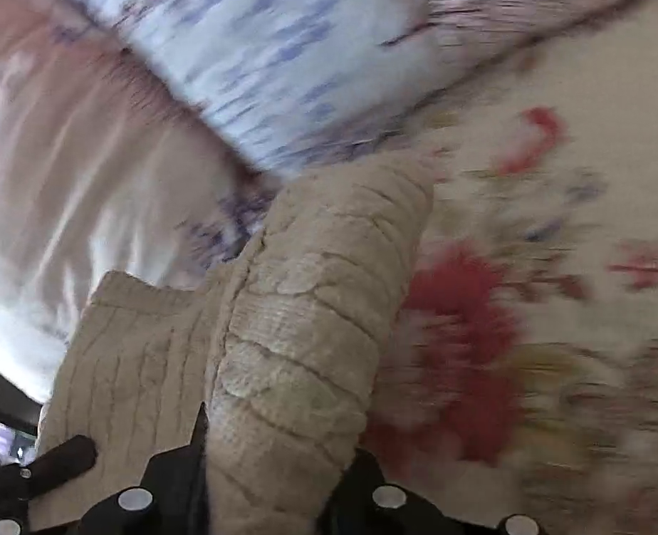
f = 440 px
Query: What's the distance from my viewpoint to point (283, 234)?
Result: 118mm
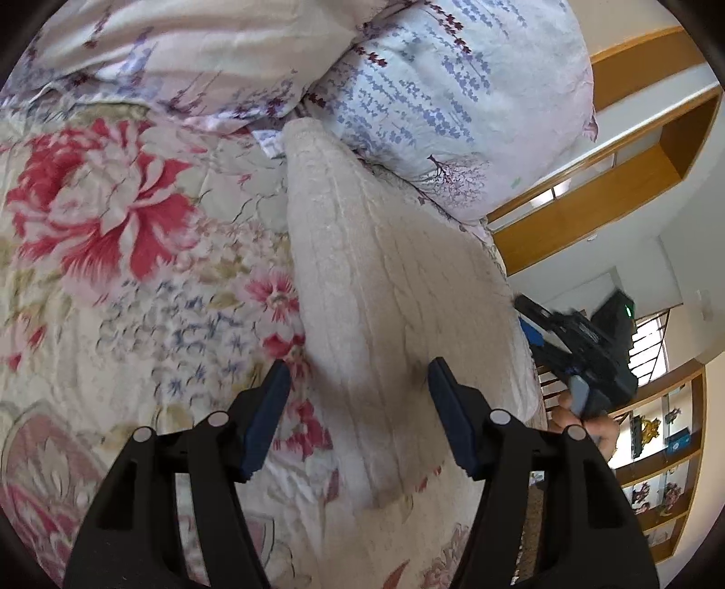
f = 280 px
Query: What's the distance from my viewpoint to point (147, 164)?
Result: 107mm
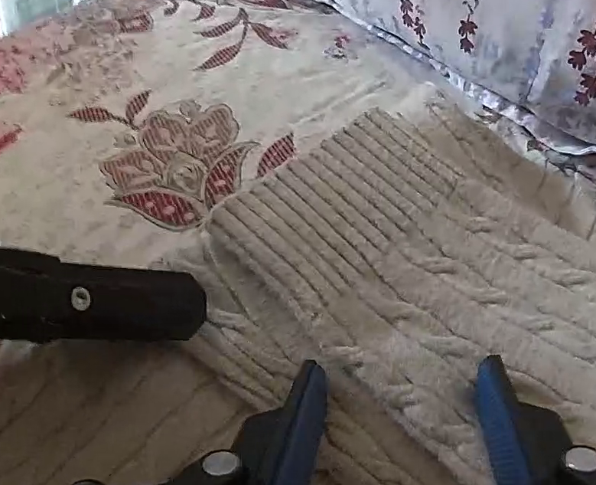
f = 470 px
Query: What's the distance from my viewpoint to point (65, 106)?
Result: 239mm
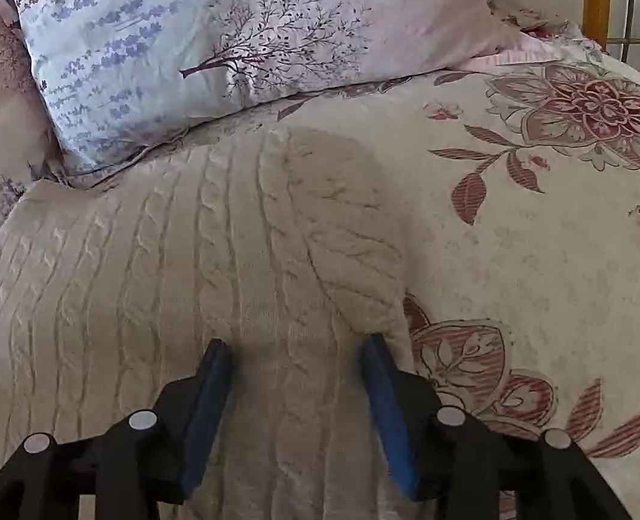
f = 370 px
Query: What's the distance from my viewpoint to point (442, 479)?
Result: 64mm
